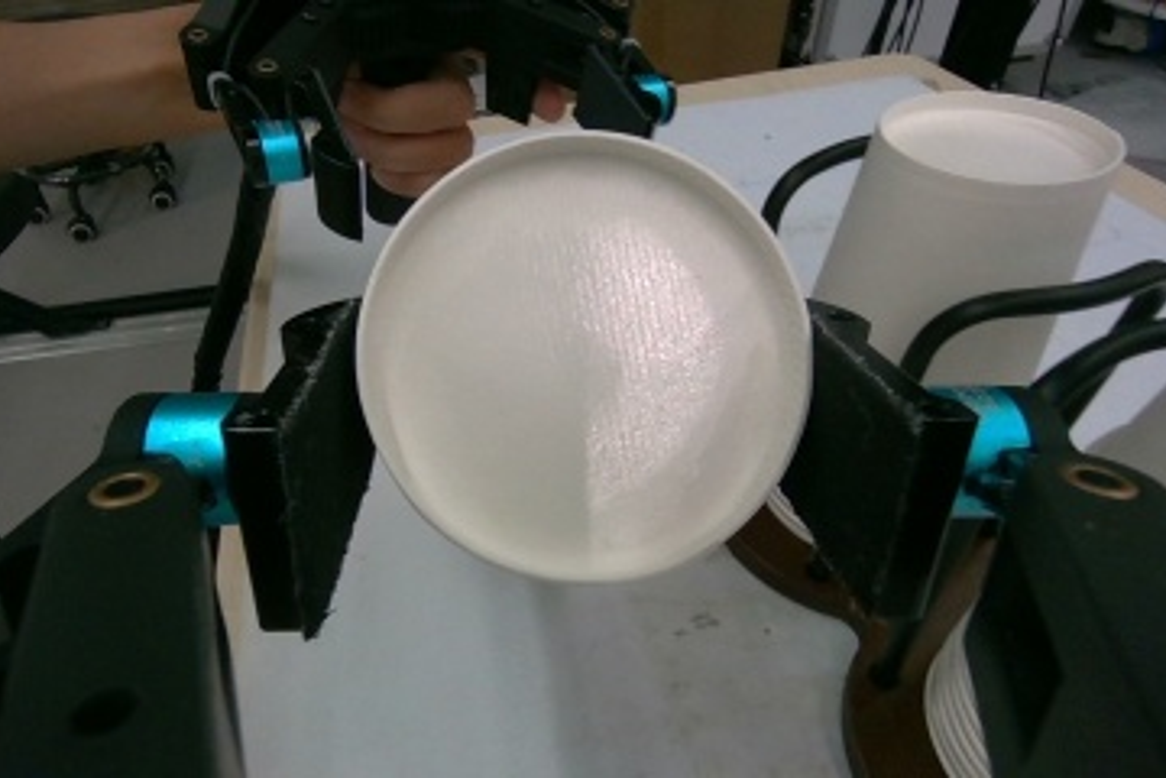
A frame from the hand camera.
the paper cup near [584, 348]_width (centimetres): 6
